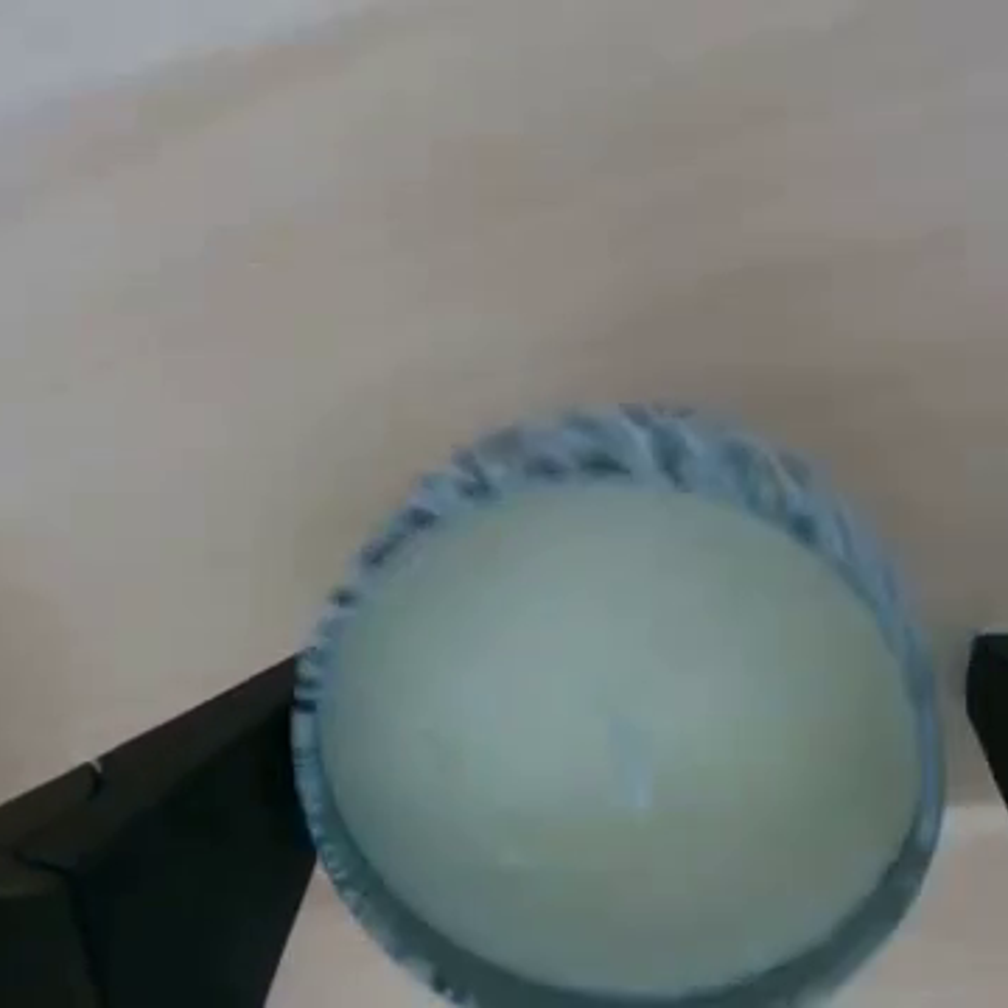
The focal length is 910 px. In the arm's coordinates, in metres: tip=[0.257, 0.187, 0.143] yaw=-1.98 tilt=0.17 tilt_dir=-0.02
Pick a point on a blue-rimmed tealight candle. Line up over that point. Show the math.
Blue-rimmed tealight candle: pixel (617, 726)
Going straight down, the gripper lands at: (653, 671)
Error right in the picture: about -0.004 m
Error up in the picture: about 0.005 m (as if seen from straight overhead; perspective puts the point's pixel below the landing spot)
Picture right, in the arm's axes = (cos(yaw), sin(yaw)) = (cos(-1.98), sin(-1.98)) = (-0.398, -0.917)
Picture up, in the arm's axes = (-sin(yaw), cos(yaw)) = (0.917, -0.398)
Move = error right * picture right + error up * picture up = -0.004 * (-0.398, -0.917) + 0.005 * (0.917, -0.398) = (0.006, 0.002) m
Target = tip + move = (0.257, 0.187) + (0.006, 0.002) = (0.263, 0.189) m
Length of the move = sqrt(0.006^2 + 0.002^2) = 0.006 m
Lined up to begin with (within 0.02 m)? 0.006 < 0.02, so yes
